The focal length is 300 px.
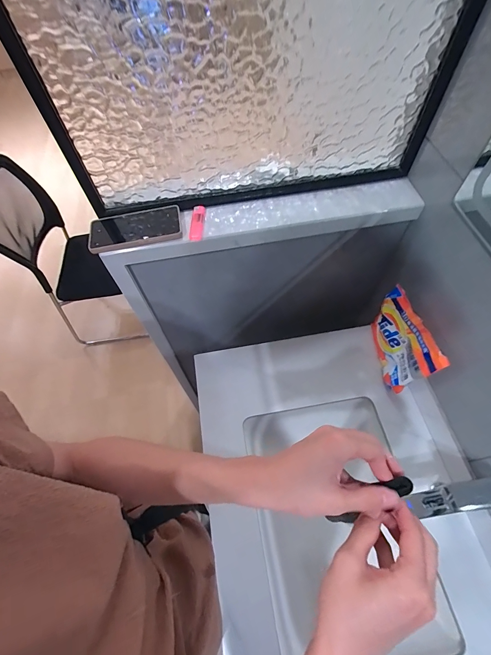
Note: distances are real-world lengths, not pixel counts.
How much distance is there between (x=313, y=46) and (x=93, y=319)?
1494 millimetres

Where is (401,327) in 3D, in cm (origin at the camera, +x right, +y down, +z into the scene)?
(32.7, 0.1, 63.8)

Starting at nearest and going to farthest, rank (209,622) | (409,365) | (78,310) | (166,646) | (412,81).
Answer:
1. (166,646)
2. (209,622)
3. (412,81)
4. (409,365)
5. (78,310)

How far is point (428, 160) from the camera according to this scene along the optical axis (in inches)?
23.03

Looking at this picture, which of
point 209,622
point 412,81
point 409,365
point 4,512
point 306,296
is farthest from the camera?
point 306,296

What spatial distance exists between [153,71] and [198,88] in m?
0.06

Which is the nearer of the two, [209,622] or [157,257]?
[209,622]

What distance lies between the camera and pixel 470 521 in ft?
1.86

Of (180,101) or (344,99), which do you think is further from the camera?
(344,99)

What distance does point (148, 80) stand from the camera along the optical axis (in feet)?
1.39

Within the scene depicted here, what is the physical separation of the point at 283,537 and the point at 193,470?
56.8cm

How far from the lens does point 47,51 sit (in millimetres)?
376

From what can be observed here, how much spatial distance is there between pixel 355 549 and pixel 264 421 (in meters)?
0.42

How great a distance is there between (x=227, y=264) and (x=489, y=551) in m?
0.72

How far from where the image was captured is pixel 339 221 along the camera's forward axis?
1.892 ft

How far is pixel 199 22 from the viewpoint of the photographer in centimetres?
39.0

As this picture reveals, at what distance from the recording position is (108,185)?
52.4cm

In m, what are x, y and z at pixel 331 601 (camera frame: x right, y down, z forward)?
(0.072, 0.230, 0.246)

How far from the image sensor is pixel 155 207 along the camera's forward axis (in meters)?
0.57

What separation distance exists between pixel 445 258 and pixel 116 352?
153.9 centimetres

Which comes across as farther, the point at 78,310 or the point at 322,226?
the point at 78,310

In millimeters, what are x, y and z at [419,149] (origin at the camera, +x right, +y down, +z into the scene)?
(324, -330, 582)

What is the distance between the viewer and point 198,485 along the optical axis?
1.006 feet
